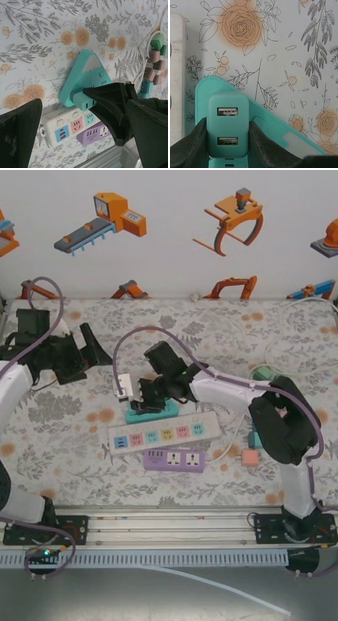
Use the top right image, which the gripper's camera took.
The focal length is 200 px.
1. wondering how long the teal USB plug near x=228, y=110 is
Somewhere around 4.0 cm.
2. Tell me if the teal USB plug near x=228, y=110 would slide into a 4 cm opening without touching the sides. Write 1 for yes and 0 for no.
1
